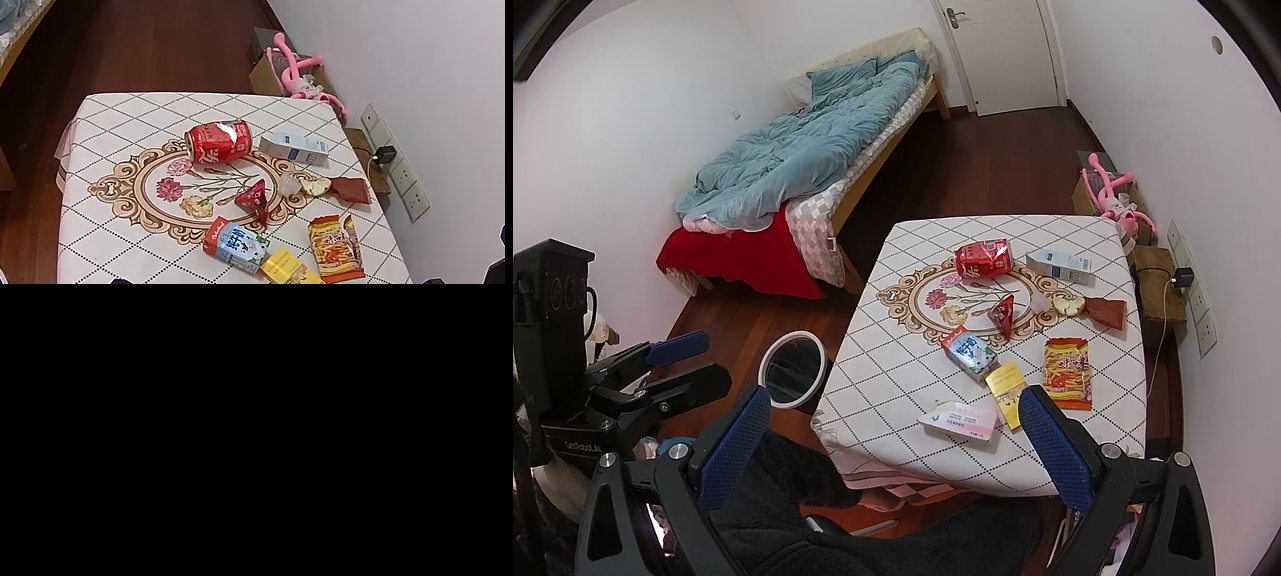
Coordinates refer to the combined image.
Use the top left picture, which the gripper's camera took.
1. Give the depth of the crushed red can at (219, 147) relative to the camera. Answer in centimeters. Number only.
54.9
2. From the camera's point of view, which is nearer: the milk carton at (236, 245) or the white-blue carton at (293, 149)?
milk carton
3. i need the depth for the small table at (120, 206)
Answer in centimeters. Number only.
48.1
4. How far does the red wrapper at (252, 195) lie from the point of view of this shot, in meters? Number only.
0.530
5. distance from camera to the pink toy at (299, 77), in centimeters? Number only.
134.8
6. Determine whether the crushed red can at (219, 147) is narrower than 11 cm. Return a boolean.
true
